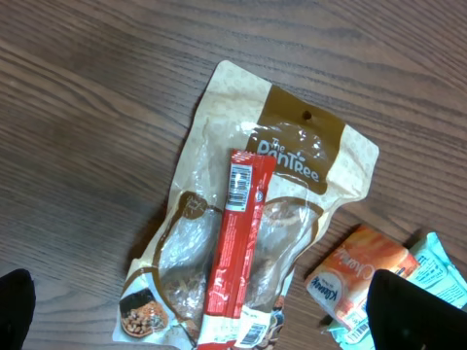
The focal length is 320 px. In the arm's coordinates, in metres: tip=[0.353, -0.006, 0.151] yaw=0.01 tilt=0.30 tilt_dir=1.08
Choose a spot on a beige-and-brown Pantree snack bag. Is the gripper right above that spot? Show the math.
Beige-and-brown Pantree snack bag: pixel (251, 118)
Spot straight below the gripper: (165, 180)
Gap right in the image: about 0.061 m
Gap up in the image: about 0.048 m
Image right, in the arm's axes = (cos(yaw), sin(yaw)) = (cos(0.01), sin(0.01)) = (1.000, 0.010)
Image up, in the arm's axes = (-sin(yaw), cos(yaw)) = (-0.010, 1.000)
Move = gap right * image right + gap up * image up = 0.061 * (1.000, 0.010) + 0.048 * (-0.010, 1.000) = (0.061, 0.049) m
Target = tip + move = (0.353, -0.006) + (0.061, 0.049) = (0.414, 0.043) m
Distance to move = sqrt(0.061^2 + 0.049^2) = 0.078 m
Lined up (within 0.02 m)? 0.078 >= 0.02, so no
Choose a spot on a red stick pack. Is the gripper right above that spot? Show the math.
Red stick pack: pixel (228, 317)
Spot straight below the gripper: (165, 180)
Gap right in the image: about 0.044 m
Gap up in the image: about -0.100 m
Image right, in the arm's axes = (cos(yaw), sin(yaw)) = (cos(0.01), sin(0.01)) = (1.000, 0.010)
Image up, in the arm's axes = (-sin(yaw), cos(yaw)) = (-0.010, 1.000)
Move = gap right * image right + gap up * image up = 0.044 * (1.000, 0.010) + (-0.100) * (-0.010, 1.000) = (0.045, -0.100) m
Target = tip + move = (0.353, -0.006) + (0.045, -0.100) = (0.398, -0.106) m
Distance to move = sqrt(0.045^2 + (-0.100)^2) = 0.110 m
Lined up (within 0.02 m)? 0.110 >= 0.02, so no
